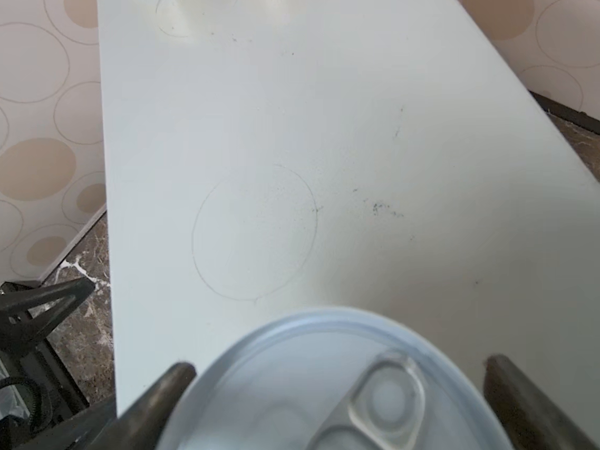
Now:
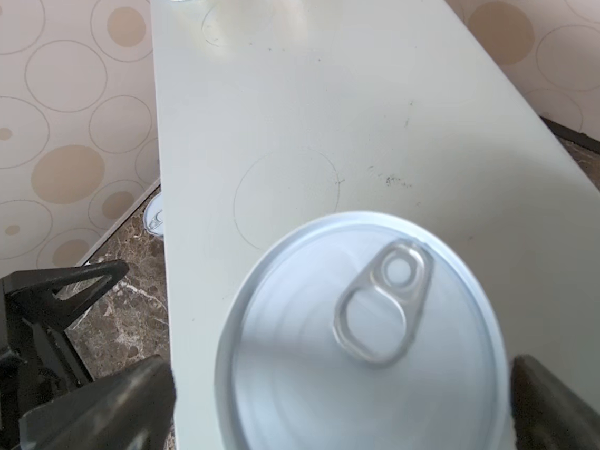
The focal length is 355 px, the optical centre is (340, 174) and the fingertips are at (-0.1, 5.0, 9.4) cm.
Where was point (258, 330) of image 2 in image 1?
out of view
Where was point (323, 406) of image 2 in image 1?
out of view
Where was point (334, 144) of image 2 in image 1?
[310, 161]
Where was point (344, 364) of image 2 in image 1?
out of view
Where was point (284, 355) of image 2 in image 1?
out of view
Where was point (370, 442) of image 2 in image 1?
out of view
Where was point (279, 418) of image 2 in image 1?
out of view
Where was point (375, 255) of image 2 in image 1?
[357, 375]
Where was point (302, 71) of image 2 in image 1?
[273, 67]
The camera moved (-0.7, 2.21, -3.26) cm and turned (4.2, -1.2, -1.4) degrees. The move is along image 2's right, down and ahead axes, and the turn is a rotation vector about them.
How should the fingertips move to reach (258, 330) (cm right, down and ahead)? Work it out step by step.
Same point in image 1: out of view, so can't triangulate
Depth by eye ≈ 9.9 cm
Right of the camera ≈ -2.3 cm
Down from the camera ≈ 4.1 cm
Offset = (right, down, depth) − fingertips = (-2.3, 4.1, 9.9) − (-0.1, 5.0, 9.4) = (-2.2, -0.9, 0.5) cm
Between the fingers? maybe
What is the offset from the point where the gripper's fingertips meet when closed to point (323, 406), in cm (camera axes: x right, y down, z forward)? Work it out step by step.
Same point in image 1: out of view, so can't triangulate
Depth by eye ≈ 8.9 cm
Right of the camera ≈ -0.4 cm
Down from the camera ≈ 5.4 cm
Offset = (right, down, depth) − fingertips = (-0.4, 5.4, 8.9) − (-0.1, 5.0, 9.4) = (-0.3, 0.4, -0.5) cm
Between the fingers? yes
